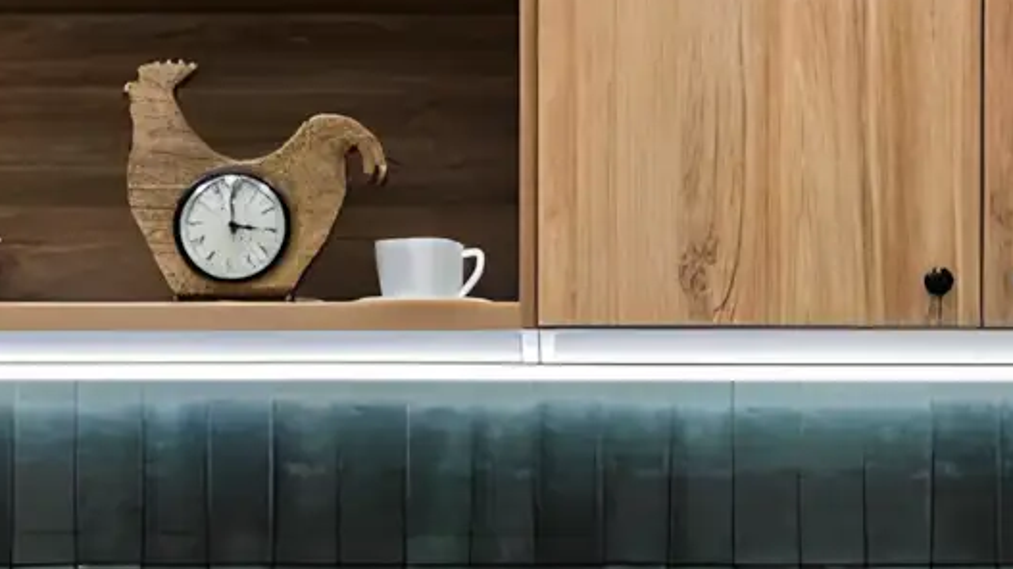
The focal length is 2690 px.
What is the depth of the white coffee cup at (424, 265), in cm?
260.5
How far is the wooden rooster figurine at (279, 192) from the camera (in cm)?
266.0
